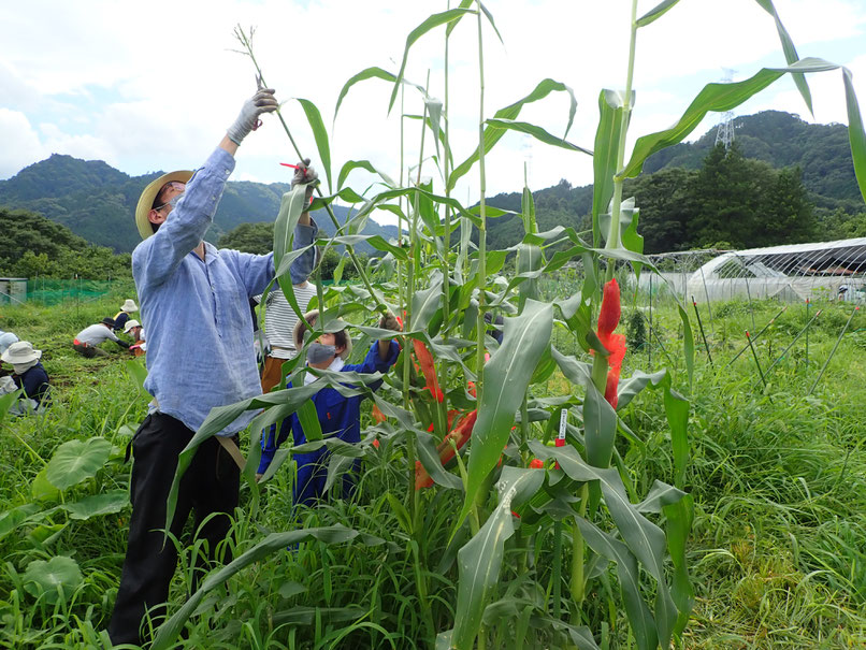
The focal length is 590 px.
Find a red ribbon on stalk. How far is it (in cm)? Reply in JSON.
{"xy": [611, 338], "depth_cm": 145.5}
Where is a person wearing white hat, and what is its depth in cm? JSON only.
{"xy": [190, 367], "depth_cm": 207.3}
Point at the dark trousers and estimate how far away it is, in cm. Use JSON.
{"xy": [149, 518], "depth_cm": 202.8}
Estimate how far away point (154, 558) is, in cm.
200.2
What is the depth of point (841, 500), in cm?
256.2
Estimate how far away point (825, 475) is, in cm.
265.8
